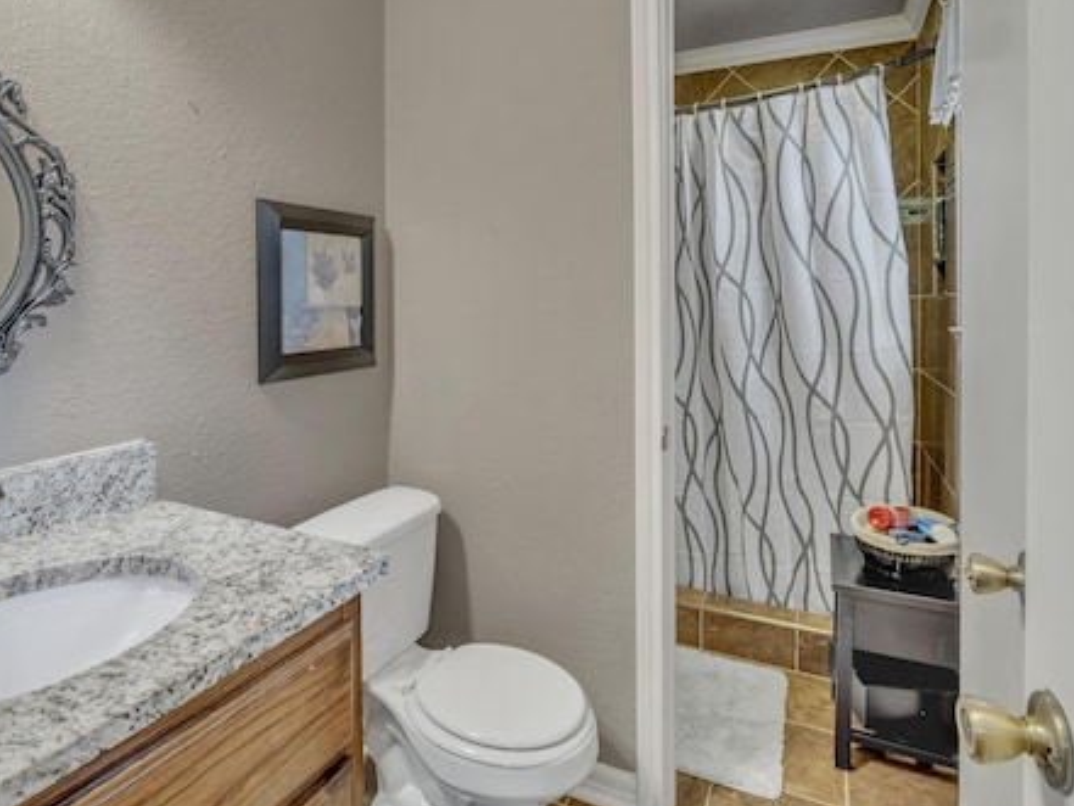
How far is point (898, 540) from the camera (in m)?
1.728
